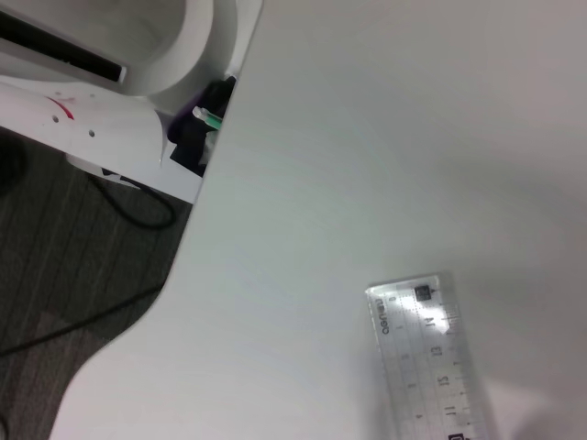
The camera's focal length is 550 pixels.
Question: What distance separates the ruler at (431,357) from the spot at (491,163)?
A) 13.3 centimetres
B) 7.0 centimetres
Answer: B

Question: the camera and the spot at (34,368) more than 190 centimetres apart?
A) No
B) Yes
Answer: A

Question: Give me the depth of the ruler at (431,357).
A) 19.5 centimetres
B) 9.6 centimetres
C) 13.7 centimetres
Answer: A

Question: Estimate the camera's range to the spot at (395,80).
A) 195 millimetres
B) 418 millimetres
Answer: A

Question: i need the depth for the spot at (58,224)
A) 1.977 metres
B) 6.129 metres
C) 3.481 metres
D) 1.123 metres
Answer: D

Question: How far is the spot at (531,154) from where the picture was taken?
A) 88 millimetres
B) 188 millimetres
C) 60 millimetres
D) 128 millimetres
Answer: B

